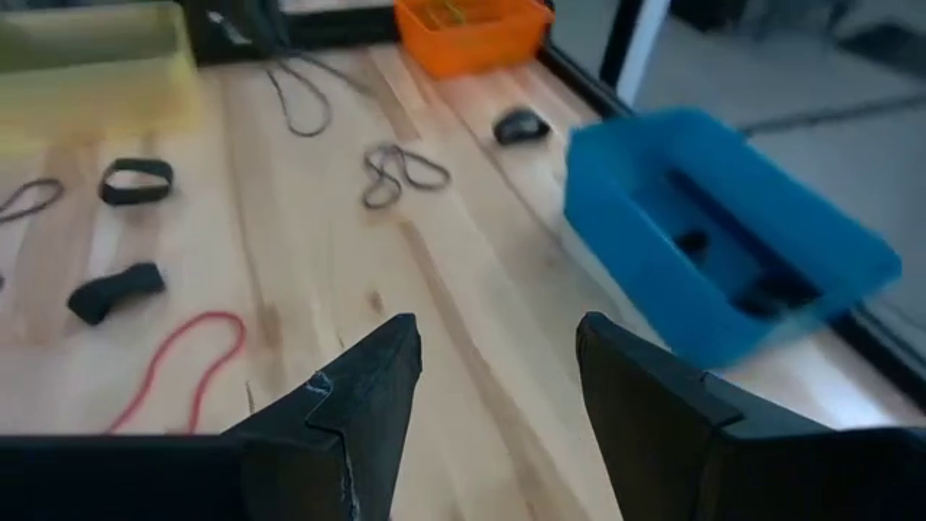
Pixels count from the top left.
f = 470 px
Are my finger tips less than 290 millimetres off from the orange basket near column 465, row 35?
no

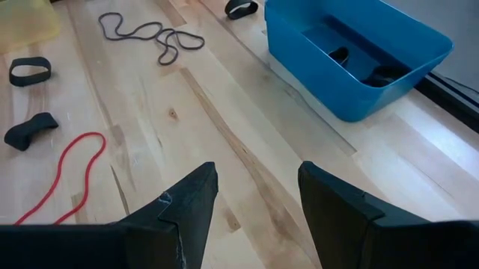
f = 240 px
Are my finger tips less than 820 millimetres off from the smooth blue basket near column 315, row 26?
yes

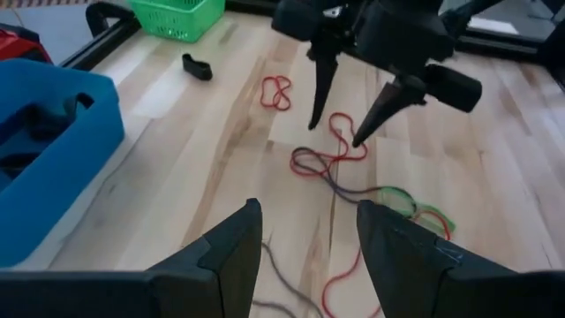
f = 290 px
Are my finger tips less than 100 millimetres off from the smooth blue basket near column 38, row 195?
no

